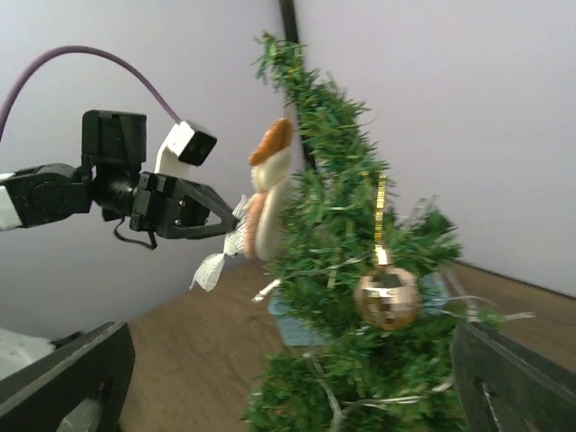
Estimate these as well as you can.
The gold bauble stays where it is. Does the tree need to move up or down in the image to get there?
Up

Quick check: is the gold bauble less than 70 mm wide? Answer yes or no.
Yes

